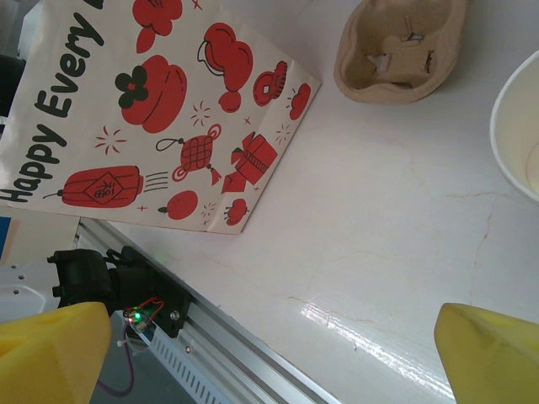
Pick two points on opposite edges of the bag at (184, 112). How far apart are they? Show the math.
Physical size ≈ 26.6 cm
Edge pixels: (17, 91), (296, 127)
Size in the image = √((296 − 17)² + (127 − 91)²) = 281 px
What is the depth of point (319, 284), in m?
0.348
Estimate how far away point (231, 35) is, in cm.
27.9
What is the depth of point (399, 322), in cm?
29.4
